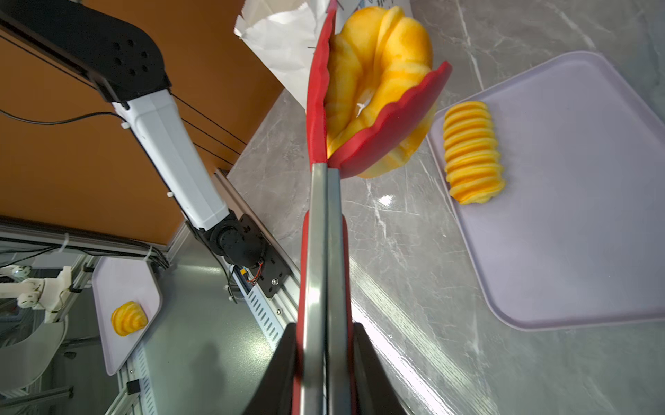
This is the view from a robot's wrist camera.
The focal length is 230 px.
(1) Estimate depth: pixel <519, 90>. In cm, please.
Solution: 34.7 cm
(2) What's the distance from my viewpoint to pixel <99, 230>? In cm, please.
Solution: 58.1 cm
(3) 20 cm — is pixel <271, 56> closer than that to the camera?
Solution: No
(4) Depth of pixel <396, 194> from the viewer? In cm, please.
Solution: 39.8 cm
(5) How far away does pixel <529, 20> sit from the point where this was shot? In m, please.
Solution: 0.374 m
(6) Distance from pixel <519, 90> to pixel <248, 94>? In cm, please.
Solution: 60.1 cm
